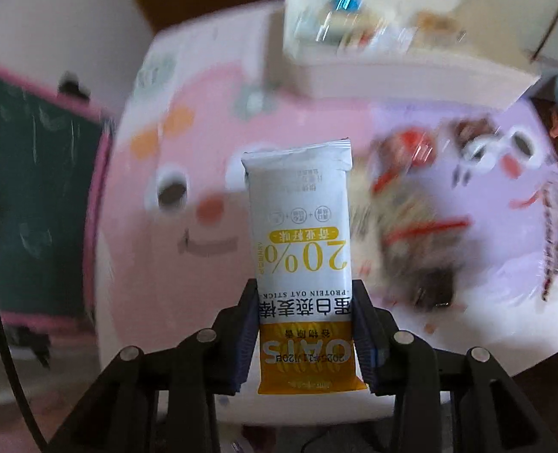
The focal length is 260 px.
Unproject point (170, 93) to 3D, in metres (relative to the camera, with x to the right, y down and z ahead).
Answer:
(-0.173, -0.205, 0.349)

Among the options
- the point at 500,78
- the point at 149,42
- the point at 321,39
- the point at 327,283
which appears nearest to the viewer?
the point at 327,283

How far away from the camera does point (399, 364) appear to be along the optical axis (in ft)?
0.213

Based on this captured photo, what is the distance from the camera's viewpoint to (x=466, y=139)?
234 millimetres

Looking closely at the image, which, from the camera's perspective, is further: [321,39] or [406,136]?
[321,39]

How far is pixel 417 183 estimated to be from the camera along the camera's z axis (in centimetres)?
24.6

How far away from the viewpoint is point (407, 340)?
0.228 feet

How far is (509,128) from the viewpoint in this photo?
24.1 centimetres

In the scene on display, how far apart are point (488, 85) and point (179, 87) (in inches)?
16.97

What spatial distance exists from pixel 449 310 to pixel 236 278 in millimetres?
214

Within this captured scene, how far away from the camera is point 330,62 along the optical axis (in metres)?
0.218

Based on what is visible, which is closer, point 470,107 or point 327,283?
point 327,283

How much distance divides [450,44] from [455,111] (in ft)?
0.389

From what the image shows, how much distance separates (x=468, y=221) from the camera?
0.226 metres

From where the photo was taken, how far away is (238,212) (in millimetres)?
273

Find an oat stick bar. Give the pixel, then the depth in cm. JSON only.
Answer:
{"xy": [303, 239], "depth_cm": 10.7}

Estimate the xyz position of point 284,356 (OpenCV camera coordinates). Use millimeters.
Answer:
(2, 54, 100)

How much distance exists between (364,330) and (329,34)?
36.1cm
